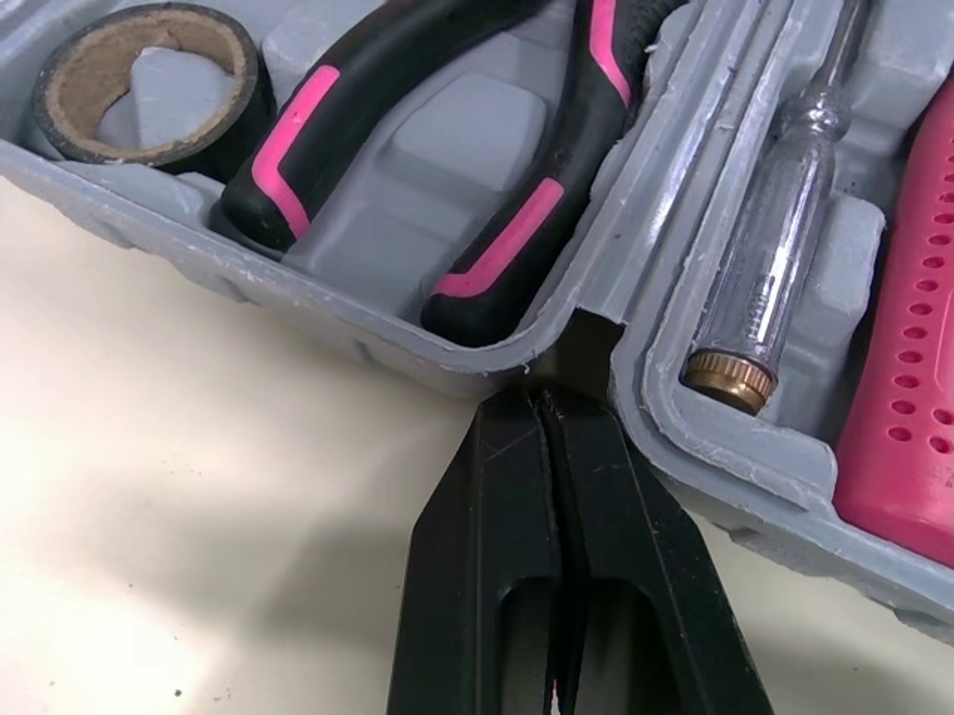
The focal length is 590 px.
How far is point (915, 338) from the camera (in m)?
0.087
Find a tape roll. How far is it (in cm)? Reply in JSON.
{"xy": [84, 78], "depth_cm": 11.2}
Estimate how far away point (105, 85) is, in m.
0.112
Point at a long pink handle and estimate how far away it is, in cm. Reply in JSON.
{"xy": [896, 447], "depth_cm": 7.9}
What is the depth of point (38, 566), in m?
0.090
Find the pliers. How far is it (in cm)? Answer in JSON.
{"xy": [409, 37], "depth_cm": 11.1}
